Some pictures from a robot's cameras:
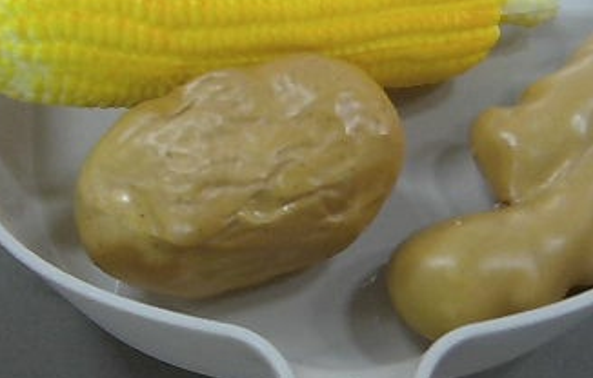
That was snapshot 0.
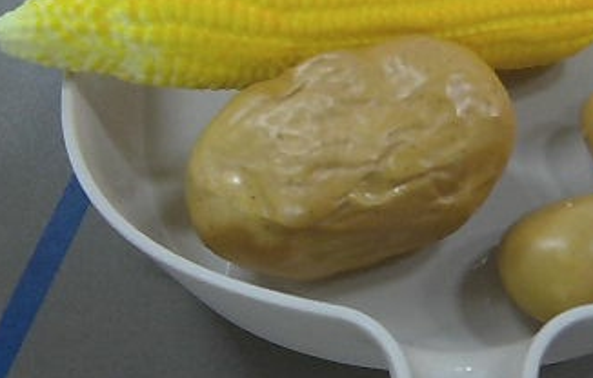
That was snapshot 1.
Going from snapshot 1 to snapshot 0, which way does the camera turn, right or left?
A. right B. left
A
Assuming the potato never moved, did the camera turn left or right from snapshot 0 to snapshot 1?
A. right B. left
B
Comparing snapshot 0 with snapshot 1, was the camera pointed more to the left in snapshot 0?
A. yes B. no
B
